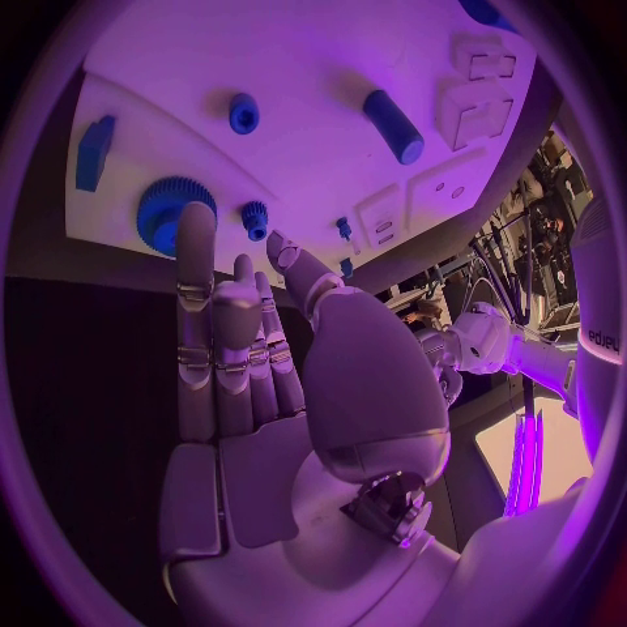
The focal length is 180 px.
<question>I need to know which of the spot at pixel (x=237, y=224) and the spot at pixel (x=291, y=115) is farther from the camera.</question>
<answer>The spot at pixel (x=237, y=224) is more distant.</answer>
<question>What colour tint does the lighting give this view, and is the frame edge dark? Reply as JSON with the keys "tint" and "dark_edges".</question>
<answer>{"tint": "purple", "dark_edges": true}</answer>
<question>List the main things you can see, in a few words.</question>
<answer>Robot hand, blue gears, blue cylinder, pale board, robot arm</answer>
<question>How far away from the viewer does the large blue gear at (x=167, y=213) sit?</question>
<answer>Roughly 8.2 cm from the viewpoint.</answer>
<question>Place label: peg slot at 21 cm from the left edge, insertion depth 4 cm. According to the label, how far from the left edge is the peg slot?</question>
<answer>21 cm</answer>
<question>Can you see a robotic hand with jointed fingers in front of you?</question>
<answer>Yes, a robotic hand with jointed fingers is in view.</answer>
<question>Which one is closer to the lens, the small gear at (x=254, y=216) or the spot at pixel (x=291, y=133), in this image?</question>
<answer>The spot at pixel (x=291, y=133) is in front.</answer>
